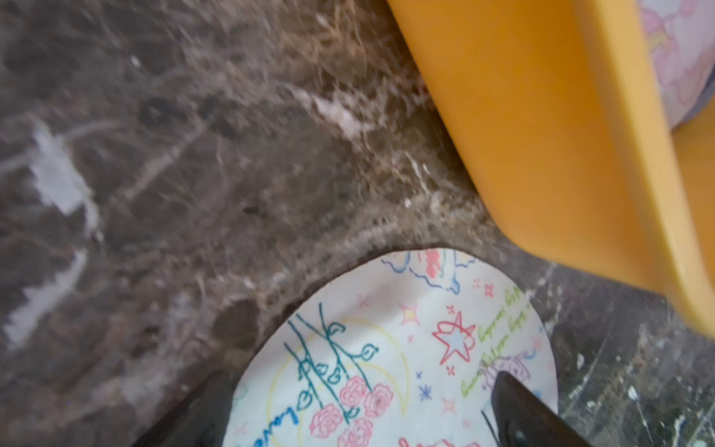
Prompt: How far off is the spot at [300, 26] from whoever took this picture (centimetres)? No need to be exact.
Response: ~9 cm

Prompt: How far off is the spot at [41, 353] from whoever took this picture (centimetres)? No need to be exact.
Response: ~7 cm

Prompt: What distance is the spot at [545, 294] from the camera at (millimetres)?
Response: ~138 mm

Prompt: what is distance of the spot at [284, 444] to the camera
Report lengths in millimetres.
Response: ~98 mm

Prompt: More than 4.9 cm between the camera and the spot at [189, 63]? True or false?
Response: True

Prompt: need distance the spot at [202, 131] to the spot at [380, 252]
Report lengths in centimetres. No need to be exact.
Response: ~7 cm

